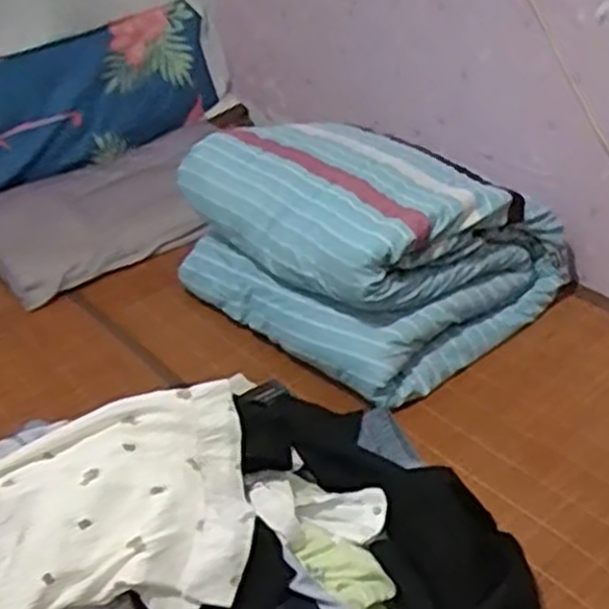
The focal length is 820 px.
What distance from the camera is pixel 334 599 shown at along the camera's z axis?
3.093ft

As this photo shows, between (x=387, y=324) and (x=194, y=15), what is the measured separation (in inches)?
52.32

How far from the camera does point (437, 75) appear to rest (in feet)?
6.141

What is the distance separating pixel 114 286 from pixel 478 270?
91.0 centimetres

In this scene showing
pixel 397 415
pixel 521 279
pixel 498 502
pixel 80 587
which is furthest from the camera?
pixel 521 279

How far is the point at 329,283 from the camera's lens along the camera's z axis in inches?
57.76

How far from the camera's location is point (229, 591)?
89.7 cm

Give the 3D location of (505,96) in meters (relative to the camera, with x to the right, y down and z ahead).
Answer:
(0.429, -0.444, 1.728)

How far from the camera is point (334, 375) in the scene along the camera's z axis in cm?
151.7

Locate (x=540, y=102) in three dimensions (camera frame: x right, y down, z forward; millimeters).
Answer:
(484, -413, 1647)

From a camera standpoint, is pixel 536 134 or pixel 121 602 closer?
pixel 121 602

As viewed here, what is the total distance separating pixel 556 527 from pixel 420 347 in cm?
42.7

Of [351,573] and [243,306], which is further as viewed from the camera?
[243,306]

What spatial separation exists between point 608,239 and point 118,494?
1.094 meters

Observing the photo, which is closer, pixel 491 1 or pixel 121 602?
pixel 121 602

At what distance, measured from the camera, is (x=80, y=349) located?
1861 millimetres

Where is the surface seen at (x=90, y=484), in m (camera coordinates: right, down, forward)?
(-0.237, 0.203, 0.955)

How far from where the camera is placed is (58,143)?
230.9 cm

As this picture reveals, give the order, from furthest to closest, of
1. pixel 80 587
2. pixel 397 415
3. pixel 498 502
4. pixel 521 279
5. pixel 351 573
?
pixel 521 279
pixel 397 415
pixel 498 502
pixel 351 573
pixel 80 587

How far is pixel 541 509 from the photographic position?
48.26 inches

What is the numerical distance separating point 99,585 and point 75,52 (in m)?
1.816

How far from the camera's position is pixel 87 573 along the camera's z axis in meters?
0.891

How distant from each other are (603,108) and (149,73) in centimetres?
144.0
